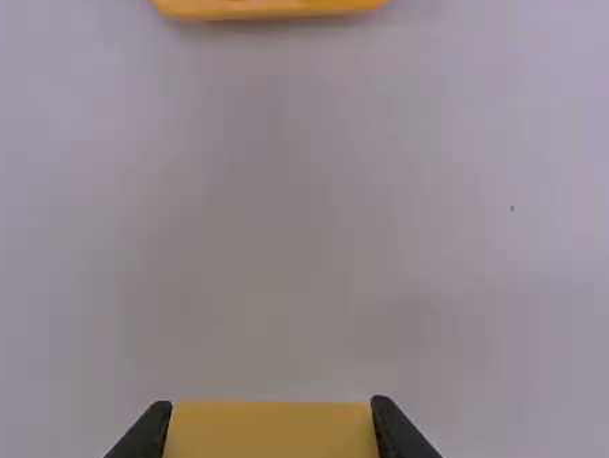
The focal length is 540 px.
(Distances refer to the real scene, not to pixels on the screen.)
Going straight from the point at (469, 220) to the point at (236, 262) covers 2.5 in.
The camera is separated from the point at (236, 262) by 5.5 in.
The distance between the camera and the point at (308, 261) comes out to 5.6 in.
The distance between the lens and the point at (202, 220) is 5.3 in.
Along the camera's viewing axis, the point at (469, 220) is 5.7 in out.
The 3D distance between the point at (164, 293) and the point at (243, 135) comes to 1.8 in.
